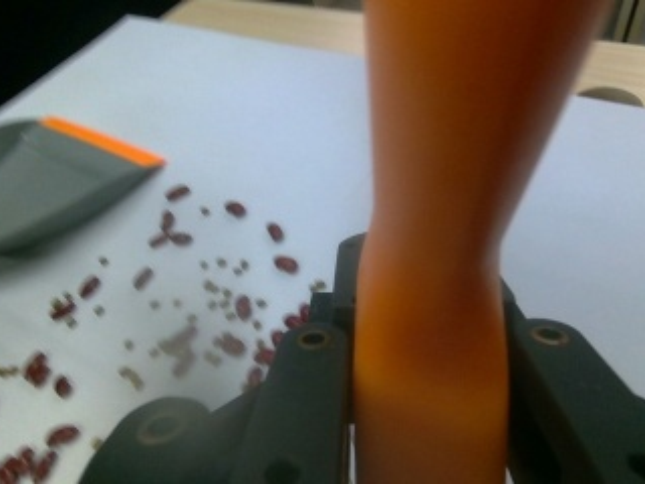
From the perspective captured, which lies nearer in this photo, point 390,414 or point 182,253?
point 390,414

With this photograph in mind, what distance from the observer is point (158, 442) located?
59 millimetres

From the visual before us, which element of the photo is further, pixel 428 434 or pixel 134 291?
pixel 134 291

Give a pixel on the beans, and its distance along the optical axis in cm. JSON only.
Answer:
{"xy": [184, 361], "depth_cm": 24.7}

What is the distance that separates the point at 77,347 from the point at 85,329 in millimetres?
12

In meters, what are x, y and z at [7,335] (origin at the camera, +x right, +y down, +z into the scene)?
(-0.199, 0.059, 0.295)

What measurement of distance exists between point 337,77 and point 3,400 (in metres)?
0.32

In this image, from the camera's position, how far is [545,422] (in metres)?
0.06

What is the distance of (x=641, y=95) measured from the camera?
29.6 cm

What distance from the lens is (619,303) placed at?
19.8 cm

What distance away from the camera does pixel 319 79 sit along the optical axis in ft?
1.24

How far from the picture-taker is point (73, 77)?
500 millimetres

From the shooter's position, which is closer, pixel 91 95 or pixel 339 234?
pixel 339 234

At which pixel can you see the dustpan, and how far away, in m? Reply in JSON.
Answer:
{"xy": [29, 182], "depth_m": 0.392}

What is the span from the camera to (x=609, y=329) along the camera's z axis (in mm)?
192

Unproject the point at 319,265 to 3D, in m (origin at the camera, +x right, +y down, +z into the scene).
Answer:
(-0.001, 0.014, 0.261)

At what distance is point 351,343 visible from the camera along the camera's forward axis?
7.9cm

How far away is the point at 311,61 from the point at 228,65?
0.09m

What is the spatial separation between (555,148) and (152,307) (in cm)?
27.0
